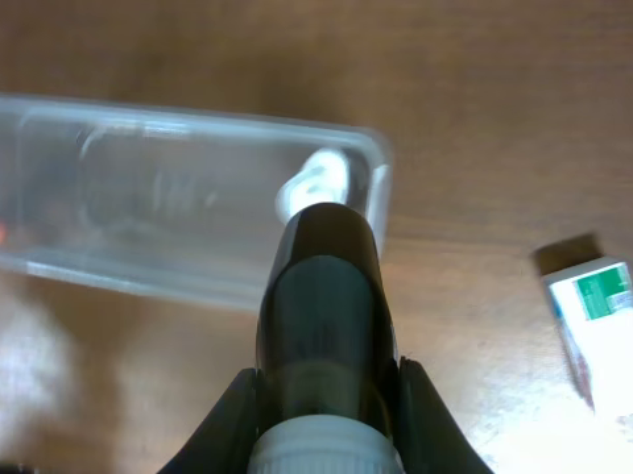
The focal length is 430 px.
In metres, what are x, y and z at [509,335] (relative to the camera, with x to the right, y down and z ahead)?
(0.168, 0.086, 0.377)

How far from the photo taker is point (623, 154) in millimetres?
340

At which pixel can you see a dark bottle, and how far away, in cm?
(322, 290), 9.5 cm

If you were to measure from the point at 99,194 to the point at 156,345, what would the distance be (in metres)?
0.166

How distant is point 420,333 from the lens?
390 mm

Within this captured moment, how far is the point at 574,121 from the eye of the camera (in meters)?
0.342

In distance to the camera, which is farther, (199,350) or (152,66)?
(199,350)

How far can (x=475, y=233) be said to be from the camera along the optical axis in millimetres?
369

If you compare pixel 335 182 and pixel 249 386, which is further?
pixel 335 182

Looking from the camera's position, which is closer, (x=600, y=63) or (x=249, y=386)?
(x=249, y=386)

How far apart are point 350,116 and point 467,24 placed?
0.117 meters

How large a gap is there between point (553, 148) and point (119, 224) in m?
0.403

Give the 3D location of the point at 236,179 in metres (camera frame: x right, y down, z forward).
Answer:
(-0.075, -0.053, 0.398)

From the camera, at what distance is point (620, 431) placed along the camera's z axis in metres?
0.373

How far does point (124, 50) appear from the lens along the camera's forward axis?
1.311 ft

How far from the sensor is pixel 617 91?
334 mm

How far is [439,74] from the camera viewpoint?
1.162 feet
